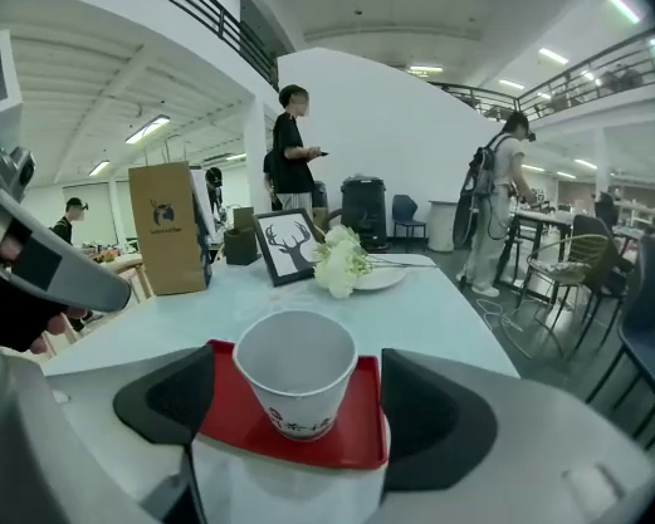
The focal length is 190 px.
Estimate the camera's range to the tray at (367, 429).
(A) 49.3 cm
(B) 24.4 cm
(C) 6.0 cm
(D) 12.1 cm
(D) 12.1 cm
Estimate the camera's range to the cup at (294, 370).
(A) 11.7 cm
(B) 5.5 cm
(A) 11.7 cm
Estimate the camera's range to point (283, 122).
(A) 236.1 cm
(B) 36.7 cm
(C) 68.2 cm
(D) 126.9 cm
(D) 126.9 cm
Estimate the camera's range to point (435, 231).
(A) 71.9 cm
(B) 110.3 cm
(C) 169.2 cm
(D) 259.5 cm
(D) 259.5 cm
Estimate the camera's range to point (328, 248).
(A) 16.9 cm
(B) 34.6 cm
(B) 34.6 cm
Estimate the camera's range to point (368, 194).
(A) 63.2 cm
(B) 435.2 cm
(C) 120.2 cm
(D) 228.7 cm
(D) 228.7 cm
